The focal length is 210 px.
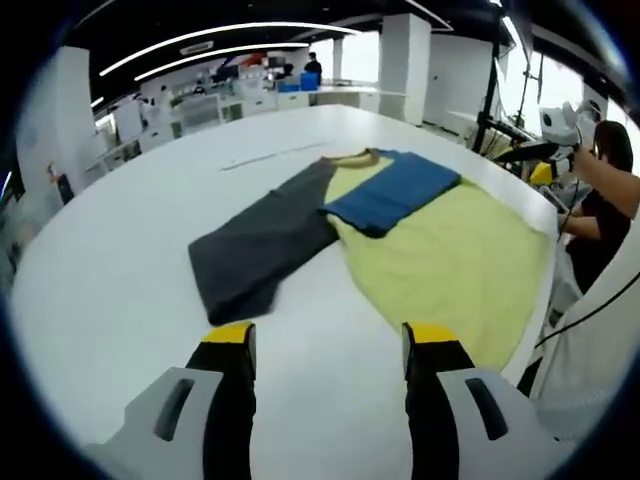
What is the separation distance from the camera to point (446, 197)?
322mm

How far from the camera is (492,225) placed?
0.886 feet

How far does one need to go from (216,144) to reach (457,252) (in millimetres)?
680

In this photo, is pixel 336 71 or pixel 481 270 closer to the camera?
pixel 481 270

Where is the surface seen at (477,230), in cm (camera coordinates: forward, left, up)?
(26.2, -22.3, 1.1)

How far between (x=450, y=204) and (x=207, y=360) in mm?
365

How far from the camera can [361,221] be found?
26.2cm

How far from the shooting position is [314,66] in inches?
128.46

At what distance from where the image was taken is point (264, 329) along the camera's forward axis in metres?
0.17

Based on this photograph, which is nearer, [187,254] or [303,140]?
[187,254]

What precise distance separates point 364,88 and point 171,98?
486.5 centimetres

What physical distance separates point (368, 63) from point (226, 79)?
371.1 cm

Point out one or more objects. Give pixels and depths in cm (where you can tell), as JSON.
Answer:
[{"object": "person", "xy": [604, 203]}, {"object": "garment", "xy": [440, 250], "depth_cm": 23.4}, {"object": "white table", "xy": [110, 290]}, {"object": "dark grey sleeve", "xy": [262, 245], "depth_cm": 23.8}]

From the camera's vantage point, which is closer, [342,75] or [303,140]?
[303,140]

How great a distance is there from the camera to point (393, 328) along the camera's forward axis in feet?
0.56

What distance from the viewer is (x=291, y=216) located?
277mm

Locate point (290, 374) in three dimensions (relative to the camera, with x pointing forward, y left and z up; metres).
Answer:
(0.142, 0.030, -0.108)

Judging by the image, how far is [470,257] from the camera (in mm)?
225
